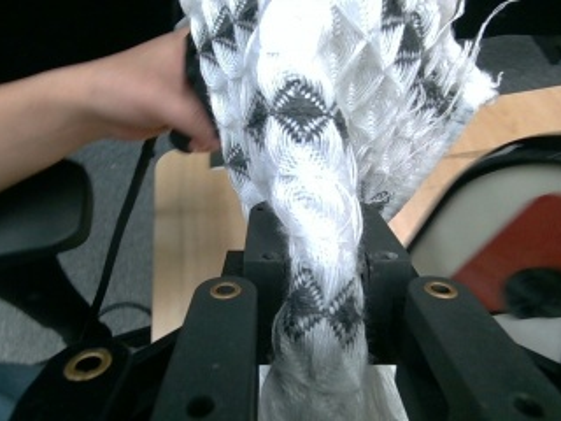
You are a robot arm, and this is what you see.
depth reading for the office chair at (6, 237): 29.0 centimetres
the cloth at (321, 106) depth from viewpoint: 7.5 centimetres
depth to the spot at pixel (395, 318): 7.9 centimetres
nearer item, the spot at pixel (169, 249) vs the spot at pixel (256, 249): the spot at pixel (256, 249)
